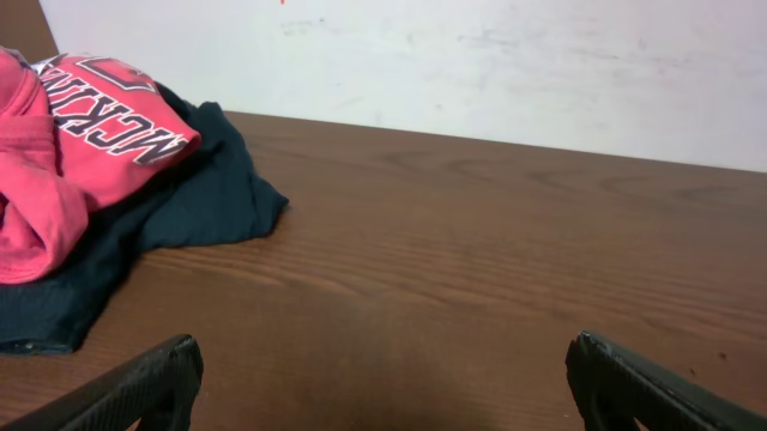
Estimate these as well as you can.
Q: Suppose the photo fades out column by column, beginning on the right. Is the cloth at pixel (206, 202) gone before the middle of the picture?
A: no
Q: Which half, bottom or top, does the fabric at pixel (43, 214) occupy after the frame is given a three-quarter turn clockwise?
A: bottom
